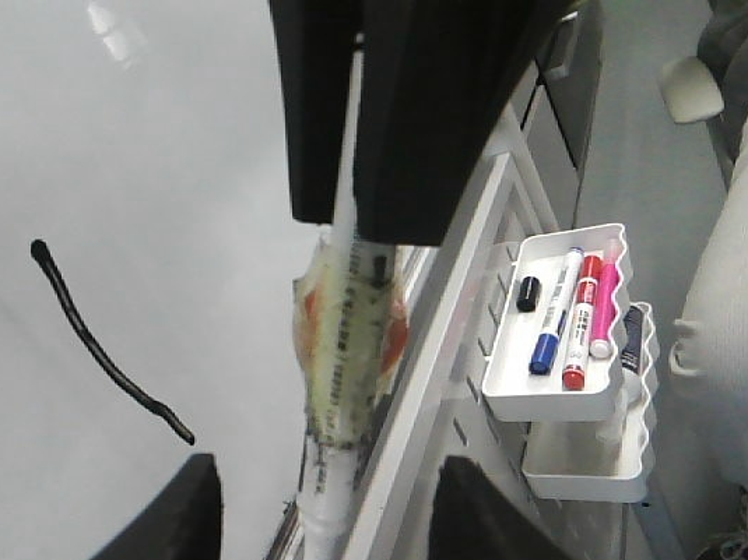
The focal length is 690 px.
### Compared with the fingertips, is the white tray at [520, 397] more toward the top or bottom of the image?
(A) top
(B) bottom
(A) top

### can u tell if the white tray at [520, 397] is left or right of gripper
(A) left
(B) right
(B) right

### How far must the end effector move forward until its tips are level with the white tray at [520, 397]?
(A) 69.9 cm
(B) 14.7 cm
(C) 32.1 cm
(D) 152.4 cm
(C) 32.1 cm

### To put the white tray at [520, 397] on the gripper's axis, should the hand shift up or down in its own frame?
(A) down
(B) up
(A) down

